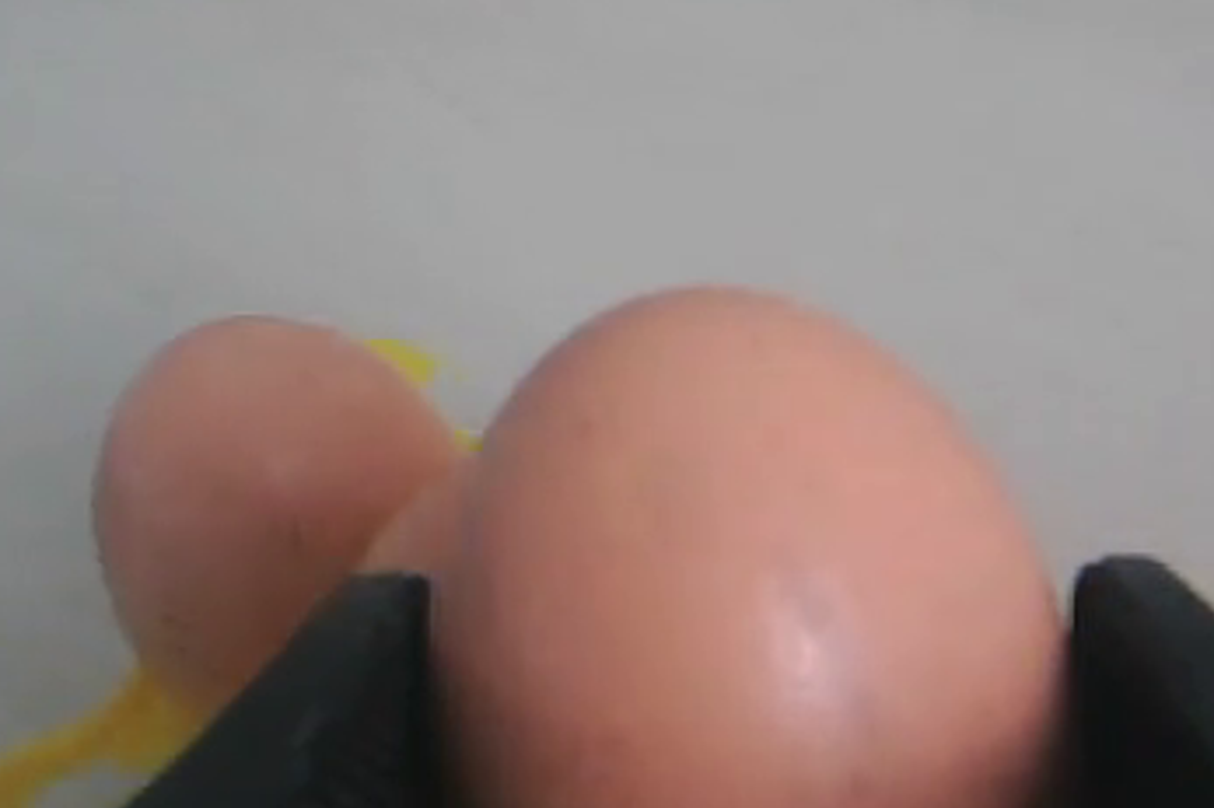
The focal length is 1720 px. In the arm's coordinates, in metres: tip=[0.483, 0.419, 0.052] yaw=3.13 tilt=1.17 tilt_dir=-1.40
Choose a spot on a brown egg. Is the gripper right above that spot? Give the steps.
Brown egg: at (746, 617)
Where the gripper would land: (751, 699)
Gap right in the image ≈ 0.008 m
Gap up in the image ≈ -0.007 m (measured in the arm's xy plane; from this camera angle, the point appears above the landing spot)
Image right, in the arm's axes = (cos(yaw), sin(yaw)) = (cos(3.13), sin(3.13)) = (-1.000, 0.012)
Image up, in the arm's axes = (-sin(yaw), cos(yaw)) = (-0.012, -1.000)
Move = gap right · image right + gap up · image up = 0.008 · (-1.000, 0.012) + (-0.007) · (-0.012, -1.000) = (-0.008, 0.007) m
Target = tip + move = (0.483, 0.419) + (-0.008, 0.007) = (0.475, 0.426) m
Distance to move = √((-0.008)² + 0.007²) = 0.011 m
Lined up (within 0.02 m)? 0.011 < 0.02, so yes
